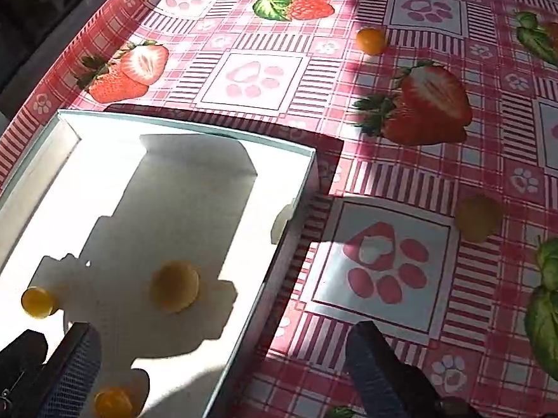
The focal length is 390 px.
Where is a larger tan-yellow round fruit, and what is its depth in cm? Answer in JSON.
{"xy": [176, 281], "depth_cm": 19.6}
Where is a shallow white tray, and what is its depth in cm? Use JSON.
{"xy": [113, 195], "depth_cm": 26.4}
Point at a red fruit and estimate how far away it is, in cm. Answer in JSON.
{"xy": [141, 63], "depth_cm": 33.8}
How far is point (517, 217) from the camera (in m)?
0.175
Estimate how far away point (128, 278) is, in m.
0.229
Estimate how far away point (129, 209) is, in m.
0.254
